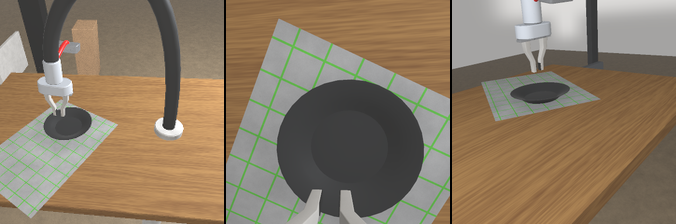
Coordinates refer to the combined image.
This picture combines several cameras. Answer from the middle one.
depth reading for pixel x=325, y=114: 22.9 centimeters
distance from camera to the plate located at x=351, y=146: 23.6 centimeters
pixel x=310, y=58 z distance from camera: 22.4 centimeters
